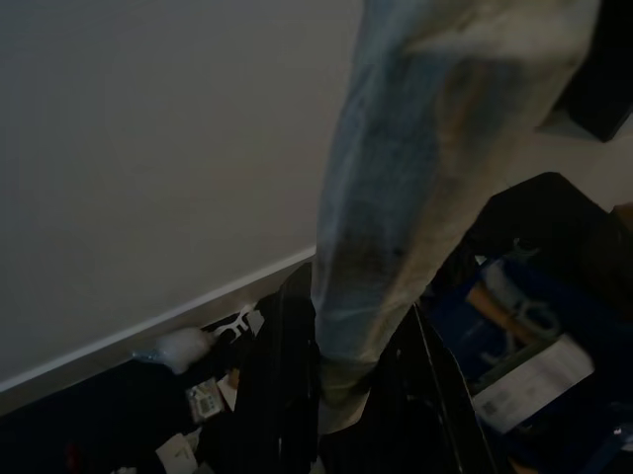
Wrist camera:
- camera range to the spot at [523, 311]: 52.8 cm.
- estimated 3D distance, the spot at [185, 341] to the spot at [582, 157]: 81.8 cm.
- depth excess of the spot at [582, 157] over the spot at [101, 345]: 22.3 cm.
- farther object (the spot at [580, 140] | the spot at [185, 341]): The spot at [580, 140].
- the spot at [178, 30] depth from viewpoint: 31.3 cm.
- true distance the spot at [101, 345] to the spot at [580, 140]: 95.8 cm.
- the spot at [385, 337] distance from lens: 6.5 cm.
